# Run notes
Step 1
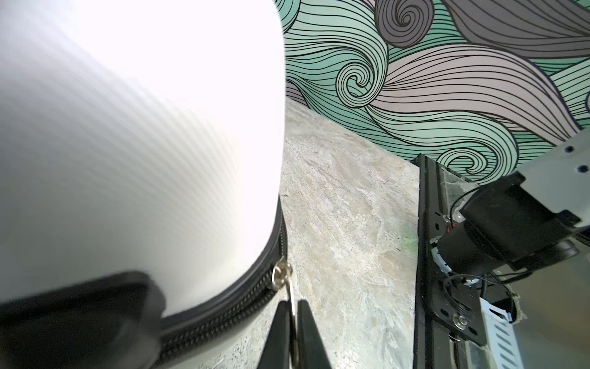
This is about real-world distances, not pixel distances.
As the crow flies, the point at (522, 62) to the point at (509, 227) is 36.7 cm.
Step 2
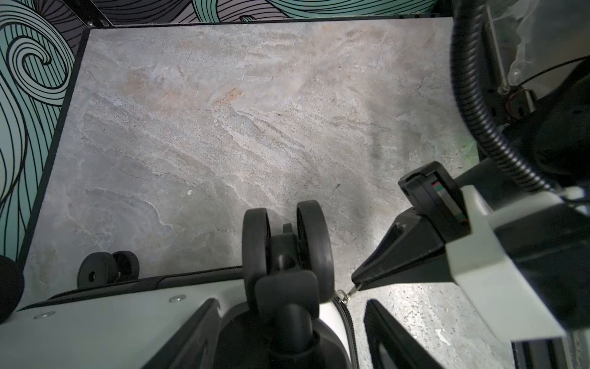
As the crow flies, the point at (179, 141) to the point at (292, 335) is 34.8 cm.
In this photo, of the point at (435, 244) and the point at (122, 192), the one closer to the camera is the point at (435, 244).
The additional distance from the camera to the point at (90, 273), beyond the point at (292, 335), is 17.8 cm.
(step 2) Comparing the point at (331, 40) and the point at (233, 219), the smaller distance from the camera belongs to the point at (233, 219).
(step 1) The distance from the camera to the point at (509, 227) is 22.3 cm.
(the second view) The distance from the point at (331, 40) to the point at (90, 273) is 51.4 cm.
